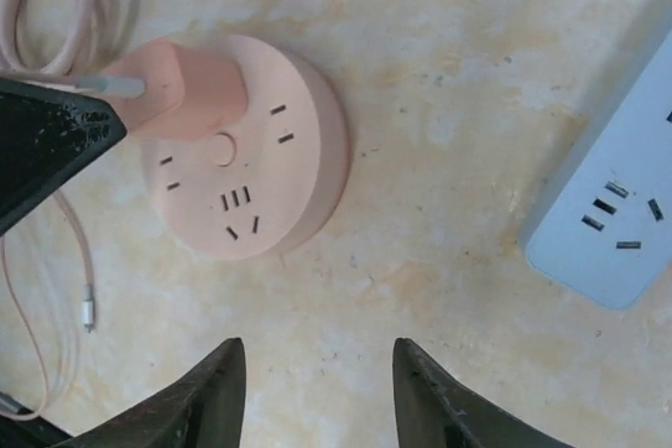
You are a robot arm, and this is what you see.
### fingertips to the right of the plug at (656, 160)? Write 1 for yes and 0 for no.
0

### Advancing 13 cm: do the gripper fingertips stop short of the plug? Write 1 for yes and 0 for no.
0

